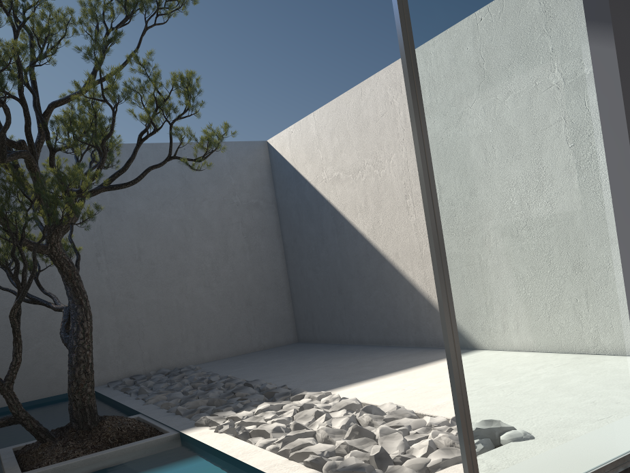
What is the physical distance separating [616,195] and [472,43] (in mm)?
809

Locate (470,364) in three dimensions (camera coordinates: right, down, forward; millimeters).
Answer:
(482, 394, 1834)

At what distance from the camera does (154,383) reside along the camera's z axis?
5.88 metres

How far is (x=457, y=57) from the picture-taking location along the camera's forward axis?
1.96 m

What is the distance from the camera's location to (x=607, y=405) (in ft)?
7.02

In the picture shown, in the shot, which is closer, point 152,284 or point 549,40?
point 549,40

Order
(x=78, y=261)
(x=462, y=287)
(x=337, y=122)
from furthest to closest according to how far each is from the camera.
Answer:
(x=337, y=122)
(x=78, y=261)
(x=462, y=287)

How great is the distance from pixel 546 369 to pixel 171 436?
2659 millimetres

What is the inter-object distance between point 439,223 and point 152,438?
2.80 metres

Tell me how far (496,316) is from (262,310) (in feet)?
20.2

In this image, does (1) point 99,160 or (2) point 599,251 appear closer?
(2) point 599,251

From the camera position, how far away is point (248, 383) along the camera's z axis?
201 inches

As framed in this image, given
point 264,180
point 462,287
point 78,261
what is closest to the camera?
point 462,287

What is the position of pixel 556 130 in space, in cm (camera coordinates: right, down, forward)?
(86, -38, 217)

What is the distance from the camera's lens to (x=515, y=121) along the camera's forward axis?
2.07 metres

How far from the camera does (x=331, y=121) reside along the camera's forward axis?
6.89 m

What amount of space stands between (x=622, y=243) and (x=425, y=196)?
0.93 metres

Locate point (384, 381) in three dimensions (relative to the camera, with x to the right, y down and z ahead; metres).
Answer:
(0.52, 1.09, 4.44)

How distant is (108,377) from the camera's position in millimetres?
6838

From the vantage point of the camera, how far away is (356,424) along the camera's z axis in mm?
3062

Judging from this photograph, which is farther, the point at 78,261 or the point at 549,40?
the point at 78,261

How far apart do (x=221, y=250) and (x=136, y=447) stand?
13.6 ft

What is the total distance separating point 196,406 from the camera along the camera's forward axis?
15.0ft
